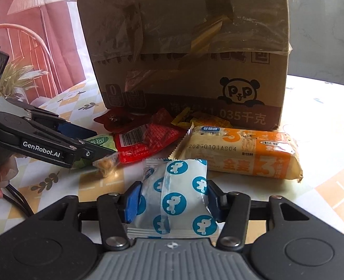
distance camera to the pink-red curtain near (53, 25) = 465 mm
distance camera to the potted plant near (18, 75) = 415 mm
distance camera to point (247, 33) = 164 mm
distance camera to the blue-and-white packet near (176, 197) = 116 mm
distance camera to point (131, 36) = 225 mm
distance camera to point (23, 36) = 386 mm
